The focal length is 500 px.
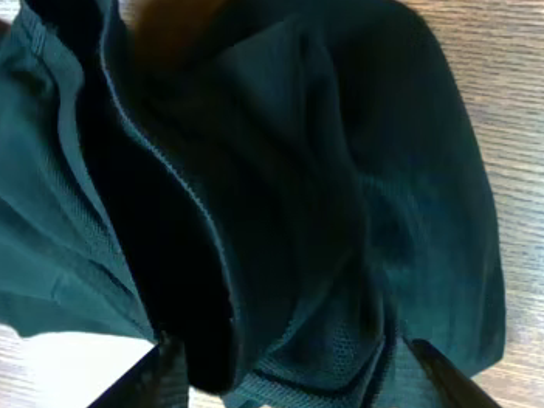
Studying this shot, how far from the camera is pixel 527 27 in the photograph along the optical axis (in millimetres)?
145

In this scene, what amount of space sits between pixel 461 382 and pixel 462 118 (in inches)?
4.31

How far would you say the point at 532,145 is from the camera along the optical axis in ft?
0.543

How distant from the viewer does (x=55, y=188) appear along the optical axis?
0.476ft

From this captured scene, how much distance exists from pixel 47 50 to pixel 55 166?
3.7cm

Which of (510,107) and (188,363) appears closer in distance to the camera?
(188,363)

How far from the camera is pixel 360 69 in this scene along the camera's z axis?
0.476 feet

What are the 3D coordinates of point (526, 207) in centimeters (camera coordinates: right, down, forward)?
(9.4, 0.1, 17.9)

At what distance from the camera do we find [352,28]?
5.83 inches

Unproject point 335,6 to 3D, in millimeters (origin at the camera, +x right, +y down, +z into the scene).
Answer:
(20, -61, 151)

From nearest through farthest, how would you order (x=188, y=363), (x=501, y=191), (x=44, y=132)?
(x=188, y=363) < (x=44, y=132) < (x=501, y=191)

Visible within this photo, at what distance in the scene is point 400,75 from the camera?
0.478ft

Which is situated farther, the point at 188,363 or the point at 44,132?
the point at 44,132

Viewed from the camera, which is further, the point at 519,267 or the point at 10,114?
the point at 519,267

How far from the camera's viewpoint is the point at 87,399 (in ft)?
1.191

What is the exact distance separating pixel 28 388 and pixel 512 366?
0.329m

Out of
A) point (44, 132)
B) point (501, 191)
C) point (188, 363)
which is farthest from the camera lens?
point (501, 191)

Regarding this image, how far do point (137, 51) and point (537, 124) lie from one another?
147 millimetres

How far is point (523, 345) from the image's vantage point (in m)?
0.216

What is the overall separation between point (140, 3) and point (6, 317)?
0.632ft

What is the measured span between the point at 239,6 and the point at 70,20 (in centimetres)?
5.2

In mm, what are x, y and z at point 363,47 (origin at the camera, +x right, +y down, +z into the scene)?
(28, -47, 146)

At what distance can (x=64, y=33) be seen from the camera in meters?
0.150
